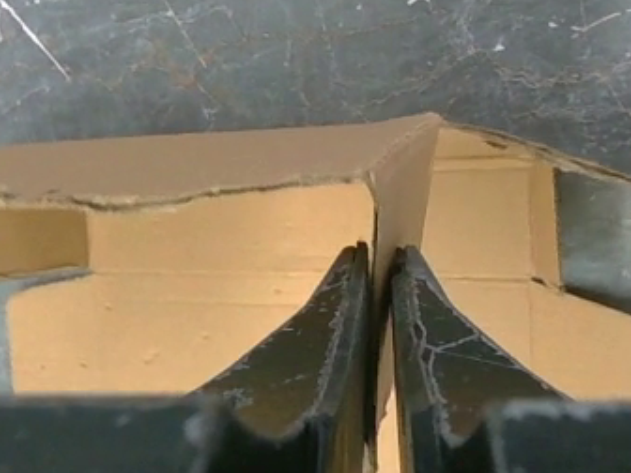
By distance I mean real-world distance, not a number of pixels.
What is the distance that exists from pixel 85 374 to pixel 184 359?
6.6 cm

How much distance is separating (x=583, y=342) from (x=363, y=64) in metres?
0.169

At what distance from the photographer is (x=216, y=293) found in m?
0.392

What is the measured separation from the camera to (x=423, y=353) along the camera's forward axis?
92 mm

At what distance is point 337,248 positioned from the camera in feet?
1.198

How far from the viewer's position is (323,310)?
0.109m

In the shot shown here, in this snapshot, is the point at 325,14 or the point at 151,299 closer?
the point at 325,14

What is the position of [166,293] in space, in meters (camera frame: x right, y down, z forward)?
(-0.078, 0.030, 0.402)

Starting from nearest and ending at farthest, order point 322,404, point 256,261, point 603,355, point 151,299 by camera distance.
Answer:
point 322,404 < point 603,355 < point 256,261 < point 151,299

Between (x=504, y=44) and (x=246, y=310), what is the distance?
0.609ft

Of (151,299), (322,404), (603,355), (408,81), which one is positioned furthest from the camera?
(151,299)

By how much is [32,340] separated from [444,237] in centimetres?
25.0

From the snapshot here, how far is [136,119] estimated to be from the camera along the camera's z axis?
41.3cm

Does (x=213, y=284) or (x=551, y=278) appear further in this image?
(x=213, y=284)

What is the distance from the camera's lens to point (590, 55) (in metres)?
0.316

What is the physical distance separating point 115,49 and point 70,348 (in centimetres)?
16.9

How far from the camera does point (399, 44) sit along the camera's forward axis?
13.75 inches

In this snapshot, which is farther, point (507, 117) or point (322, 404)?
point (507, 117)

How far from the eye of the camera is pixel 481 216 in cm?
33.7

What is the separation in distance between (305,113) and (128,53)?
0.111 meters

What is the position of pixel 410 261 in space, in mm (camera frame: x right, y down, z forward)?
(17, 5, 134)

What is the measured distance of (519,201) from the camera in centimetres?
33.1

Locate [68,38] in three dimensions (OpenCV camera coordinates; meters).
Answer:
(-0.139, -0.113, 0.423)
